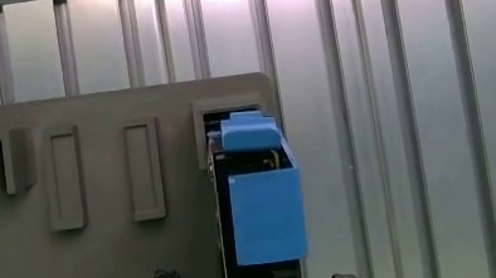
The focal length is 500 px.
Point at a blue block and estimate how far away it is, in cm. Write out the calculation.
Pixel: (264, 198)
Edges: (263, 172), (273, 262)
Size in the image = sqrt((273 - 263)**2 + (262 - 172)**2) = 91 px
True size ~ 2.6 cm
Distance = focal length * true size / size in the image = 500 * 2.6 / 91 = 14.3 cm
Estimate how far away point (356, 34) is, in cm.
30.6
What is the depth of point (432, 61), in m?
0.305
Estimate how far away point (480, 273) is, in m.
0.301
